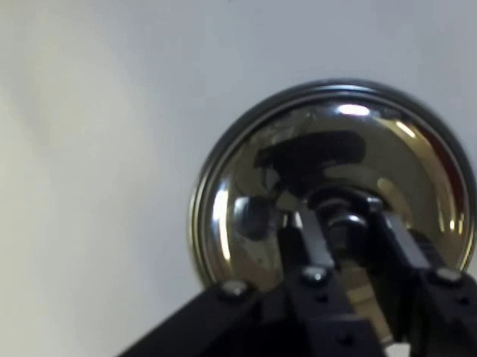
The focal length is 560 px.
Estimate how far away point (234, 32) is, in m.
0.167
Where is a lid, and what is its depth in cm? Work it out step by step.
Position in the image: (338, 132)
Opposite edges: (193, 196), (469, 166)
Span in pixels = sqrt((469 - 193)^2 + (196 - 166)^2) = 278 px
Real span: about 8.6 cm
Distance from the camera = focal length * real span / span in pixels = 560 * 8.6 / 278 = 17.3 cm
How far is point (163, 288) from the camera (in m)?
0.185
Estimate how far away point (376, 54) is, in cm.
17.0
